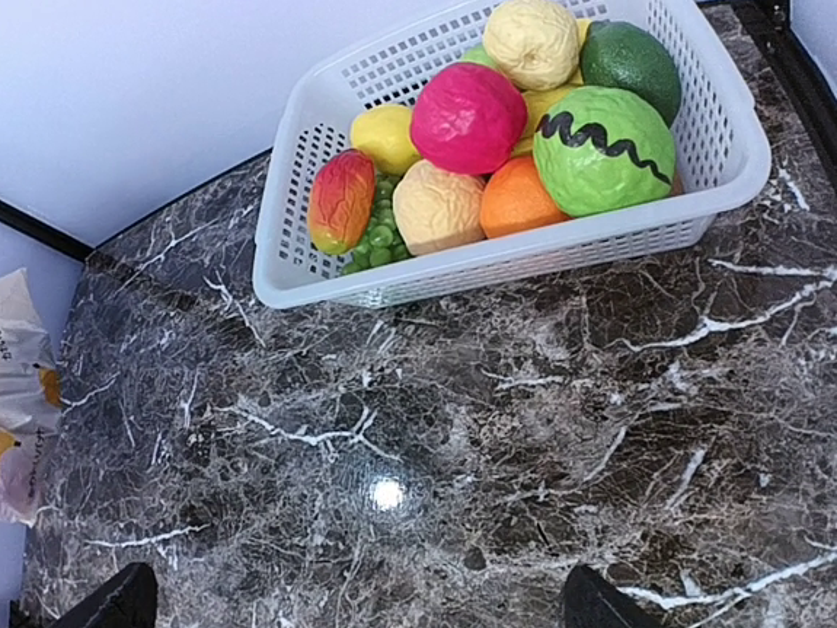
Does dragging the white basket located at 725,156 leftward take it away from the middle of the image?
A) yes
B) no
B) no
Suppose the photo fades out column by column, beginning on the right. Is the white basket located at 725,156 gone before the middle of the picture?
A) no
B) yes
B) yes
